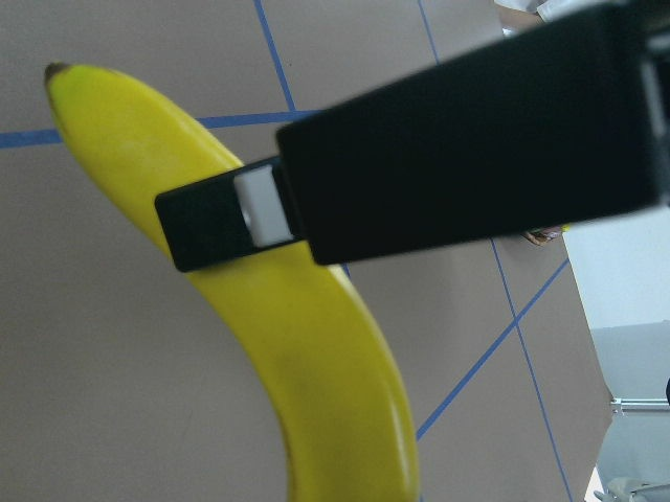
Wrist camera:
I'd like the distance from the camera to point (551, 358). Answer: About 95.3 centimeters
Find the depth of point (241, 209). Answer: About 11.4 centimeters
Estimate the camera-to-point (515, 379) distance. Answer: About 81.2 centimeters
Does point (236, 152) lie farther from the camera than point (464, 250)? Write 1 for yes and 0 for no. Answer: 0
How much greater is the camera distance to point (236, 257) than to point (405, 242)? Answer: About 3.7 centimeters
